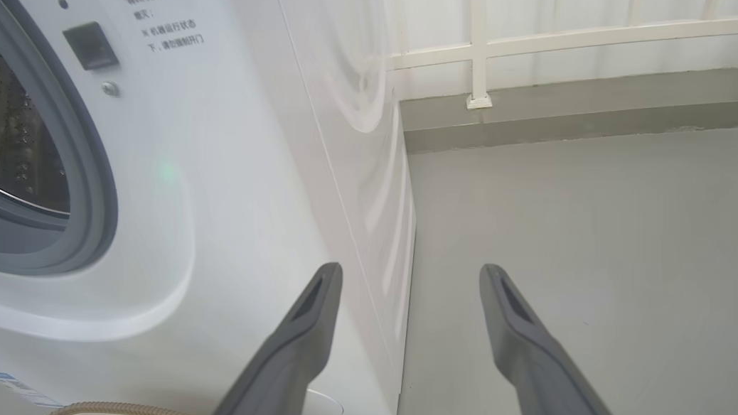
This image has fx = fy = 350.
| the point at (522, 79) z distance from camera | 115 cm |
| the point at (84, 254) z distance from camera | 31 cm |
| camera-nearest of the point at (417, 198) and the point at (202, 302) | the point at (202, 302) |
| farther of the point at (18, 244) and the point at (732, 318) | the point at (732, 318) |
| the point at (253, 128) camera depth | 20 cm |
| the point at (522, 79) to the point at (202, 302) dist | 118 cm |
